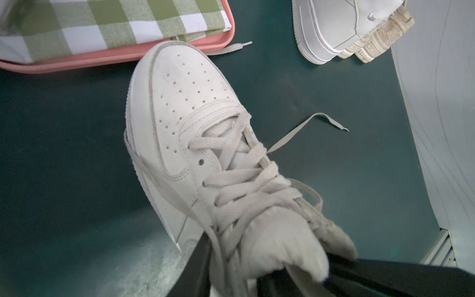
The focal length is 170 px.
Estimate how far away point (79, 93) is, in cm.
13.5
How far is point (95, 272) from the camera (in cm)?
12.5
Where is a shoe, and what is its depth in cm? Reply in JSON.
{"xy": [215, 187], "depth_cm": 9.3}
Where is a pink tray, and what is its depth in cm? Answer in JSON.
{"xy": [131, 53], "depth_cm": 14.9}
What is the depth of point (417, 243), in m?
0.34
